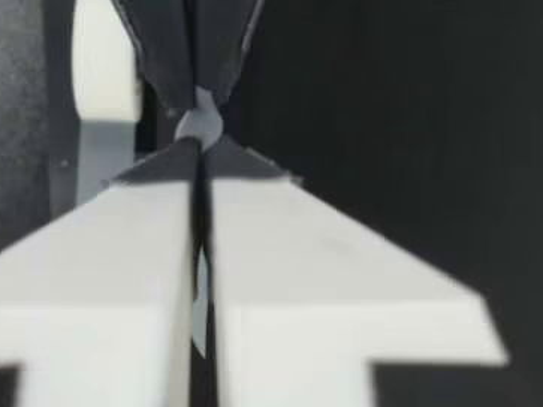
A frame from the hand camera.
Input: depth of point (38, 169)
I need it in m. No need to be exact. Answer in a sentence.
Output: Point (38, 169) has a depth from the camera of 0.37 m.
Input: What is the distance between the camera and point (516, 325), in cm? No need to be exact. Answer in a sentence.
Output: From the lens, point (516, 325) is about 39 cm away.
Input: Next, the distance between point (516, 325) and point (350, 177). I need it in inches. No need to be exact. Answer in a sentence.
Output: As the crow flies, point (516, 325) to point (350, 177) is 3 in.
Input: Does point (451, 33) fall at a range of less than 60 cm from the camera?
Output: yes
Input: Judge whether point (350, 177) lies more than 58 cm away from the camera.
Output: no
